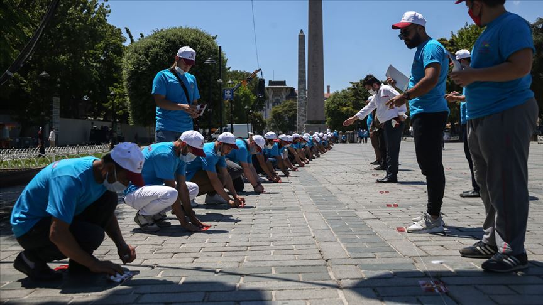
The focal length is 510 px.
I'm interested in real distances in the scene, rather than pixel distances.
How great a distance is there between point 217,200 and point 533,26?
41.1m

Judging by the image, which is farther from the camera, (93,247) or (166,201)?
(166,201)

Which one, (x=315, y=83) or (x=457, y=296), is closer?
(x=457, y=296)

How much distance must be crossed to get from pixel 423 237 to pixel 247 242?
175cm

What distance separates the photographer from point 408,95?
475 centimetres

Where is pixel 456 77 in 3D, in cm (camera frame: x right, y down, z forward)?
(139, -56, 381)

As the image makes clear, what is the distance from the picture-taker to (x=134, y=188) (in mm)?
5730

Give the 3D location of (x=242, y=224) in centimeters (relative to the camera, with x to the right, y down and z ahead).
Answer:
(-36, 89, 628)

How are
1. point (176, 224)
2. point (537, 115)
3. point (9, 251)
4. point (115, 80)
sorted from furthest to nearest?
point (115, 80) → point (176, 224) → point (9, 251) → point (537, 115)

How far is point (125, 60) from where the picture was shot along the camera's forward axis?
118ft

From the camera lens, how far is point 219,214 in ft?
23.6

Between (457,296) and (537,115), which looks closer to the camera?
(457,296)

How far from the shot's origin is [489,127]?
3838 millimetres

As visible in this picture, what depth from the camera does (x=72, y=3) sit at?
34.7 m

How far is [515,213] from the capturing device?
374cm

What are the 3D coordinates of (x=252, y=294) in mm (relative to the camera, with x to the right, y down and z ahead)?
(-126, 935, 3340)

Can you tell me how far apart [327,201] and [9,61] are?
24.2 ft

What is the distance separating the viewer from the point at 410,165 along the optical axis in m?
16.8

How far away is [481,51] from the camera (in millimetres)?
3918

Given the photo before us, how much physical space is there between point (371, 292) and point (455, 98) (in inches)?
137

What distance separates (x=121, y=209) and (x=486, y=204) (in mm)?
5576

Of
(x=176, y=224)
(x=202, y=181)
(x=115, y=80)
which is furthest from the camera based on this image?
(x=115, y=80)

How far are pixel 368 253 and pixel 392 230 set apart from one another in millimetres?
1182
